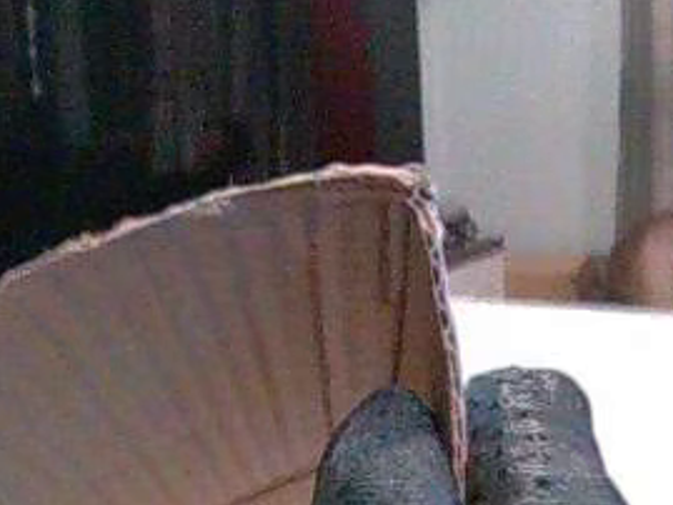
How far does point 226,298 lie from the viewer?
0.131 m

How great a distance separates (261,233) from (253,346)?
19 millimetres

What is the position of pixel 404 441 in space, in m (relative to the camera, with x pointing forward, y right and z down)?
(0.078, 0.005, 0.015)

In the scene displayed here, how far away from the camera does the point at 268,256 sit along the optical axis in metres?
0.128

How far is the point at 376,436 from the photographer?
0.078 metres

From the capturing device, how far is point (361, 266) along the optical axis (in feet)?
0.420

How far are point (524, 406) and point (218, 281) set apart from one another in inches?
2.08

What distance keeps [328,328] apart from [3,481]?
5.2 cm

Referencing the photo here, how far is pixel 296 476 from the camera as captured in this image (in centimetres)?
16.2

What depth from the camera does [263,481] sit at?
163 mm

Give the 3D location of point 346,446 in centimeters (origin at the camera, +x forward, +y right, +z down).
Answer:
(7.8, 0.1, 1.5)

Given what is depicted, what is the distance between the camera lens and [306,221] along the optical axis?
0.126m

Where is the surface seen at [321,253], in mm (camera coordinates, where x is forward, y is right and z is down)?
(128, -2, 0)

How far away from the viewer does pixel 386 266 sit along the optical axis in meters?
0.127

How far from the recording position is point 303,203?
0.414 ft
